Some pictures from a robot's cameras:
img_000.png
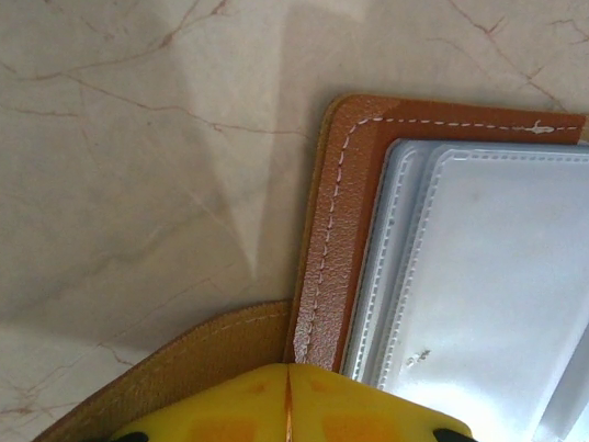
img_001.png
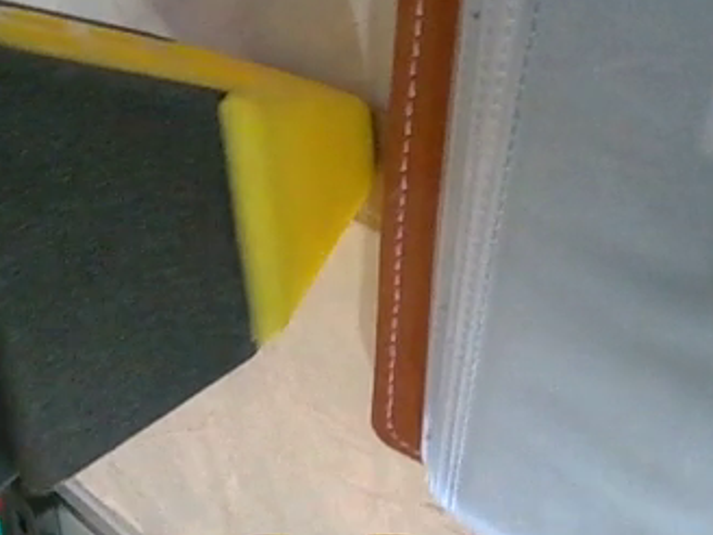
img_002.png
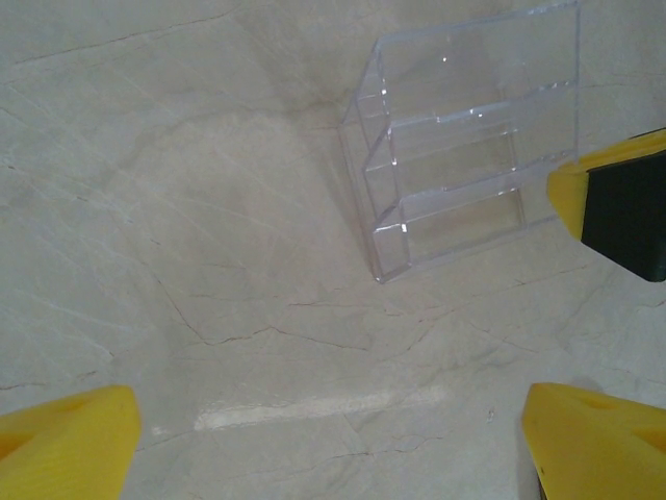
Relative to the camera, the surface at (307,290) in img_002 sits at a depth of 23.2 centimeters.
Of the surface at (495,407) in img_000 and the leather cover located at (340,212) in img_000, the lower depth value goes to the leather cover located at (340,212) in img_000.
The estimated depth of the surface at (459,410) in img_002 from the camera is 26.7 centimeters.
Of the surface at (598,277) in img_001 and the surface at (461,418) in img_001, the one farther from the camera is the surface at (461,418) in img_001.
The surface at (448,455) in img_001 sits 14.3 centimeters from the camera.
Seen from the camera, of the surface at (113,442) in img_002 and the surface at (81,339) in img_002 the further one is the surface at (81,339) in img_002.
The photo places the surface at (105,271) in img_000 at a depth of 7.2 centimeters.
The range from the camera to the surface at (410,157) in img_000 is 7.4 centimeters.
